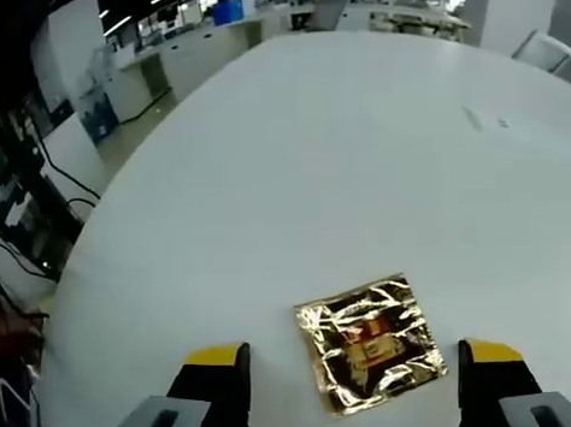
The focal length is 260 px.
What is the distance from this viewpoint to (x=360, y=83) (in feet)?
1.029

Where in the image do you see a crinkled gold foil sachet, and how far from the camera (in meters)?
[369, 343], 0.112 meters

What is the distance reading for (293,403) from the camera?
0.334ft

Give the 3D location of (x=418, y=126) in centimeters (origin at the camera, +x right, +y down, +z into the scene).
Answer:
(13.0, -9.2, 22.4)

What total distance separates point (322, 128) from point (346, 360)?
0.689ft

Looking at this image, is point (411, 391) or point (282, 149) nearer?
point (411, 391)

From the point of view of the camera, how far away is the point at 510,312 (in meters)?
0.096

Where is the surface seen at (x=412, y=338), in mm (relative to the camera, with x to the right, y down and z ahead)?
(63, 64, 107)

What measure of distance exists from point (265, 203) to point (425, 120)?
189mm

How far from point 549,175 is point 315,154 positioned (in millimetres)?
245

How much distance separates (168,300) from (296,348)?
0.096 metres

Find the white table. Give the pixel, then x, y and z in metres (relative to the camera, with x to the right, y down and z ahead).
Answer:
(393,156), at (0.089, -0.050, 0.199)

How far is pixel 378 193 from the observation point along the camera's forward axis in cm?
17.6

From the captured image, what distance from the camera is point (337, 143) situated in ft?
0.734

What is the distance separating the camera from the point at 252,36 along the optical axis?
2.081 metres

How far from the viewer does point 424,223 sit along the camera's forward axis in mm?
151

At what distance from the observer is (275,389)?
0.109 meters

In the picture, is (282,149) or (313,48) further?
(313,48)

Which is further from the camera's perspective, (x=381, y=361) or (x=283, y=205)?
(x=283, y=205)
